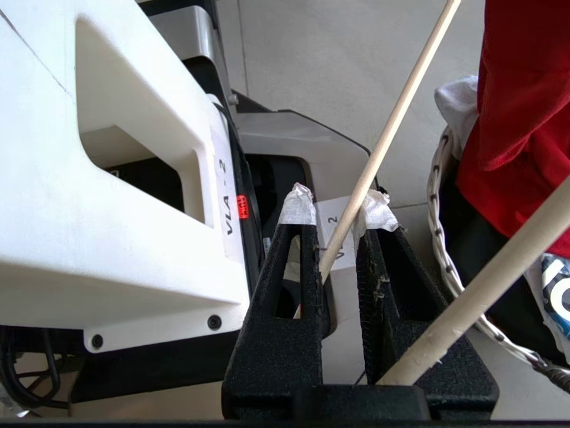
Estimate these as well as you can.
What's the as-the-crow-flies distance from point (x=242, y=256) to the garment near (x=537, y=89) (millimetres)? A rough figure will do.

258 mm

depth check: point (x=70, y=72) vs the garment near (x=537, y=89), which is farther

the garment near (x=537, y=89)

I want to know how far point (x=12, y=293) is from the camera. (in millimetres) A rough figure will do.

139 mm

